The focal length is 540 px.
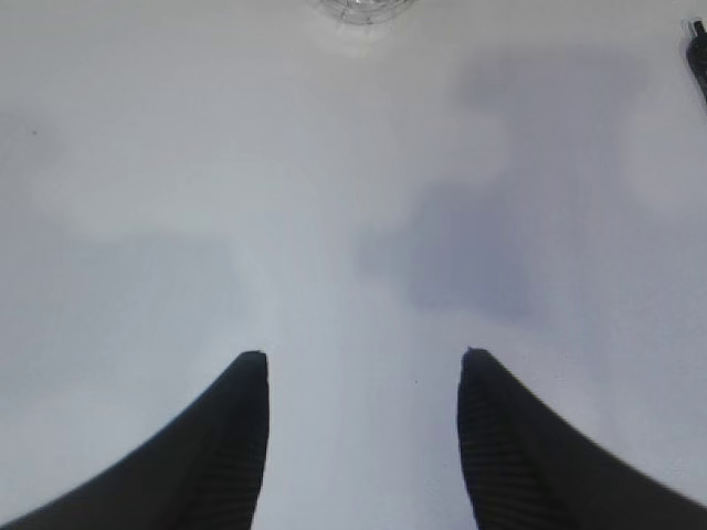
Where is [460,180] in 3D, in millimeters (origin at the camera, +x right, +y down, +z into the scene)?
(57, -35, 290)

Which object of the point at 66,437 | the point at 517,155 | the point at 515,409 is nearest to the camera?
the point at 515,409

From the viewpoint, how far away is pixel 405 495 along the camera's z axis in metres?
0.262

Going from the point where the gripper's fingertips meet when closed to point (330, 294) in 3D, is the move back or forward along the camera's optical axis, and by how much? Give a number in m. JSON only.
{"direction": "forward", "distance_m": 0.156}

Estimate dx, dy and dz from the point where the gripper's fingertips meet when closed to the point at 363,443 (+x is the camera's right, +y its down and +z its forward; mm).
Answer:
(3, 64, 144)

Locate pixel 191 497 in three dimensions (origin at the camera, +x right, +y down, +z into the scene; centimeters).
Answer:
(-2.0, 3.1, 6.9)

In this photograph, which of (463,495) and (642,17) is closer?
(463,495)

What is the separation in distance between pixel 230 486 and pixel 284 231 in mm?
199

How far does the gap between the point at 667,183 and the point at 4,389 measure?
353 mm

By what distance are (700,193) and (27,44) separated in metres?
0.370

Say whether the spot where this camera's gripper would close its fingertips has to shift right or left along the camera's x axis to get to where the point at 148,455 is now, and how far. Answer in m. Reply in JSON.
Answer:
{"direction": "left", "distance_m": 0.032}

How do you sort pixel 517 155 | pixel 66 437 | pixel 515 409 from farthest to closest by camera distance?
pixel 517 155 → pixel 66 437 → pixel 515 409

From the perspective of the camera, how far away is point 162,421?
0.865 feet

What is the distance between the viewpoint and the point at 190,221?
28.1 cm

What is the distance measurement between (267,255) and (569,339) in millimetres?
159

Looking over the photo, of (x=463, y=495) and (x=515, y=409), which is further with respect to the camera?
(x=463, y=495)

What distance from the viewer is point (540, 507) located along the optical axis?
74 millimetres

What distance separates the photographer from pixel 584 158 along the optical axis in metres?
0.295

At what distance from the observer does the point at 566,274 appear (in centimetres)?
28.3

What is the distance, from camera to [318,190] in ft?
0.939

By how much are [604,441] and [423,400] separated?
0.091 meters

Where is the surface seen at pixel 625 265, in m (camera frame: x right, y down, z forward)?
(0.142, 0.010, 0.285)

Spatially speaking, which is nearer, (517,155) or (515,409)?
(515,409)

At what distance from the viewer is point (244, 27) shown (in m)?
0.301

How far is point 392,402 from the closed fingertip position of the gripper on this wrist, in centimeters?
15.6

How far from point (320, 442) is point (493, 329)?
0.102m

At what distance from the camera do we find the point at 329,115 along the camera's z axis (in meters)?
0.294
